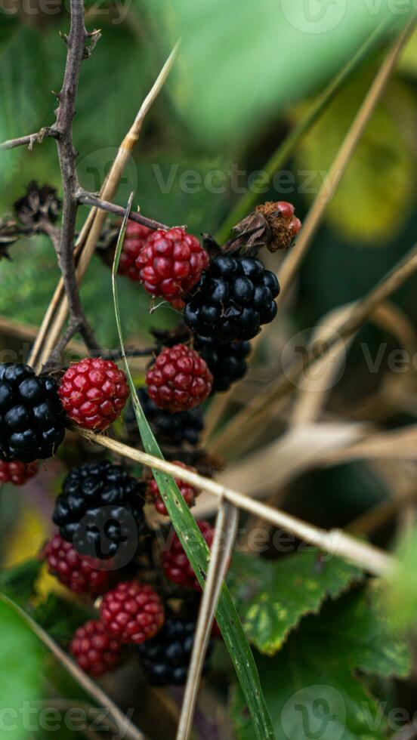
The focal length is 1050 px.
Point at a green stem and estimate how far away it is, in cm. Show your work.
Location: (298, 134)
Endpoints: (217, 241), (390, 19)
Apparent span = √((390 - 217)² + (241 - 19)²) = 281 px
Actual span ≈ 6.6 cm
Distance from the camera = focal length · actual span / apparent span = 1050 · 6.6 / 281 = 24.7 cm
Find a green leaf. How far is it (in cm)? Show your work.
Location: (283, 592)
Endpoints: (238, 612), (350, 565)
Apparent span = √((350 - 238)² + (612 - 565)²) = 121 px
Actual span ≈ 2.8 cm
Distance from the camera = focal length · actual span / apparent span = 1050 · 2.8 / 121 = 24.3 cm
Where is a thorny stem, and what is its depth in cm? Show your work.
Location: (117, 210)
Endpoints: (75, 193), (168, 229)
Apparent span = √((168 - 75)² + (229 - 193)²) = 100 px
Actual span ≈ 1.8 cm
Distance from the camera = focal length · actual span / apparent span = 1050 · 1.8 / 100 = 18.9 cm
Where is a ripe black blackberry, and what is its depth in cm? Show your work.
Location: (101, 512)
Endpoints: (85, 463), (118, 567)
Apparent span = √((118 - 85)² + (567 - 463)²) = 109 px
Actual span ≈ 2.1 cm
Distance from the camera = focal length · actual span / apparent span = 1050 · 2.1 / 109 = 20.2 cm
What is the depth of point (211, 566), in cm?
18.6
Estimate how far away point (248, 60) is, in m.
0.134
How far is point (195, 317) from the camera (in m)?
0.190
